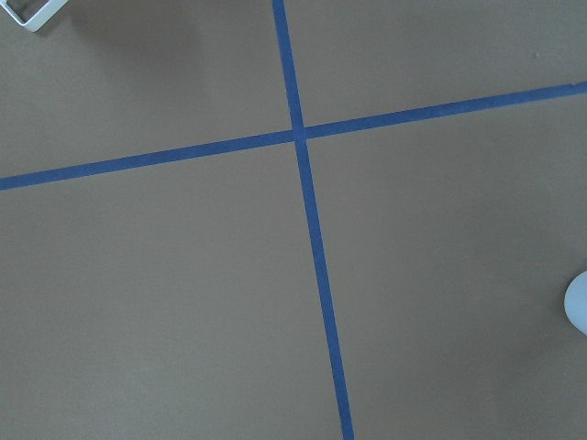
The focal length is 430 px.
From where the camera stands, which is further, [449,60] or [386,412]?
[386,412]

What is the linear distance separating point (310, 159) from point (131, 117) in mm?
154

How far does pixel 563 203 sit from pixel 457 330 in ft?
0.47

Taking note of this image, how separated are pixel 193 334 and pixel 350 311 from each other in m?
0.14

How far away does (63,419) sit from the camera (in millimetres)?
378

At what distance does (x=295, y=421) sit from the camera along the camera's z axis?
37.9cm

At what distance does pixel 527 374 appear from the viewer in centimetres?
37.7

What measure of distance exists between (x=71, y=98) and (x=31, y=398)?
10.43 inches

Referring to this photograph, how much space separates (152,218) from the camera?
0.36m

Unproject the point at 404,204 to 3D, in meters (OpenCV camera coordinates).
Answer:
(0.094, -0.015, 0.364)

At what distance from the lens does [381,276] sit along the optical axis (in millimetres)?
369

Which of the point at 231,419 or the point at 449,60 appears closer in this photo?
the point at 449,60

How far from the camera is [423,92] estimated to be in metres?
0.36

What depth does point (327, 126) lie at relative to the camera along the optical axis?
0.36 meters

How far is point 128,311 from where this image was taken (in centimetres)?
37.1

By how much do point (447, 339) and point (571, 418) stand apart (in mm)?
137

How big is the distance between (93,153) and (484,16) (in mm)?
347

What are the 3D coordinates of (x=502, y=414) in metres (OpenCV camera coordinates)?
(0.186, 0.172, 0.380)

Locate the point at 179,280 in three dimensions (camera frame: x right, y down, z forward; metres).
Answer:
(-0.099, 0.051, 0.369)

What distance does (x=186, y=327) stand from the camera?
37.2 cm
